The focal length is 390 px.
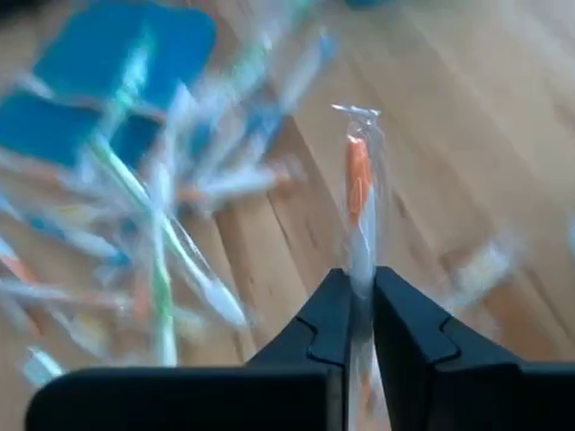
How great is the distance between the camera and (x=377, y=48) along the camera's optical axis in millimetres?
336

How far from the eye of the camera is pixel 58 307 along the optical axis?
0.964 feet

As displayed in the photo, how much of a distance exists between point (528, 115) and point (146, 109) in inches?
12.55

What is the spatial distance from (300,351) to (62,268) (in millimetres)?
309

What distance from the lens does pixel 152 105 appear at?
362 millimetres

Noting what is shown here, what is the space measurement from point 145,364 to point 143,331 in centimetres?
2.2

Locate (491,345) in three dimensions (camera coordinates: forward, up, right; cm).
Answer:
(6.0, -2.1, 3.3)

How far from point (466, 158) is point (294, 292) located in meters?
0.158

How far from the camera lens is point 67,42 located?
44.3cm

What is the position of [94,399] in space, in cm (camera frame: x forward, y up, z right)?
(3.7, -1.7, -1.7)

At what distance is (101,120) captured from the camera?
376mm

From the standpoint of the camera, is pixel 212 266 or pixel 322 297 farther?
pixel 212 266

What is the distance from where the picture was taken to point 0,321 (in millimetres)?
315

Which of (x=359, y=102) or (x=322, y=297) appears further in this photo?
(x=359, y=102)

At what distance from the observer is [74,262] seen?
12.40 inches

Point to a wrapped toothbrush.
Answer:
(357, 190)

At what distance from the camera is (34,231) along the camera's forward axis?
339 mm
